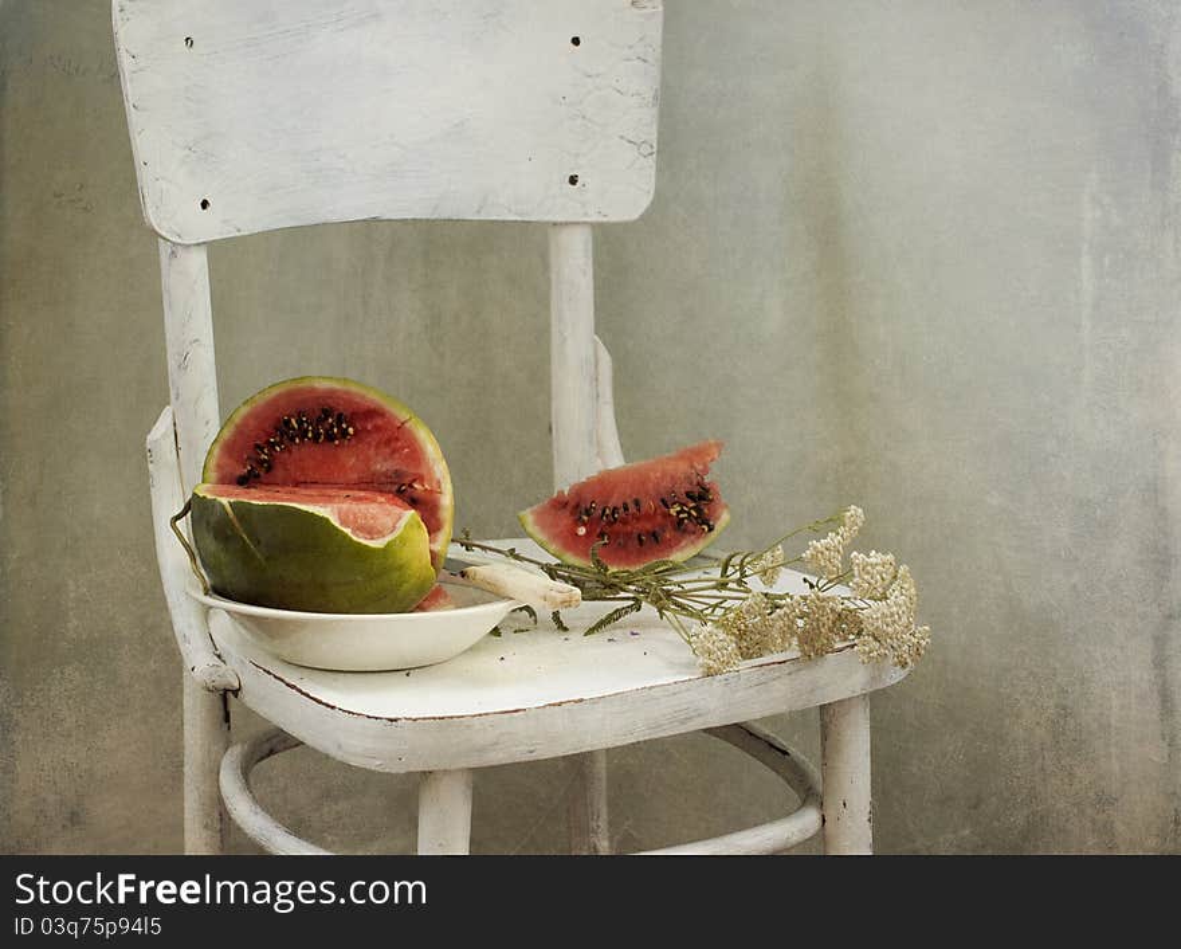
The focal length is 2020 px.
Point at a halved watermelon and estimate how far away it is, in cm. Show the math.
Pixel: (337, 448)
Endpoints: (227, 419), (450, 478)
Size in the image = √((450 − 227)² + (478 − 419)²) = 231 px
True size ≈ 15.4 cm
Depth = focal length × true size / size in the image = 2020 × 15.4 / 231 = 134.7 cm
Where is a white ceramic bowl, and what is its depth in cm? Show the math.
Pixel: (369, 632)
Endpoints: (189, 595), (520, 603)
Size in the image = √((520 − 189)² + (603 − 595)²) = 331 px
True size ≈ 20.2 cm
Depth = focal length × true size / size in the image = 2020 × 20.2 / 331 = 123.3 cm
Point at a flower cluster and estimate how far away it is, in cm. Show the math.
Pixel: (765, 611)
Endpoints: (463, 546), (914, 607)
Size in the image = √((914 − 463)² + (607 − 546)²) = 455 px
True size ≈ 29.0 cm
Depth = focal length × true size / size in the image = 2020 × 29.0 / 455 = 128.7 cm
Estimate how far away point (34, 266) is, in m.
1.78
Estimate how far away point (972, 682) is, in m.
1.77
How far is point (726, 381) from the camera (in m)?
1.88
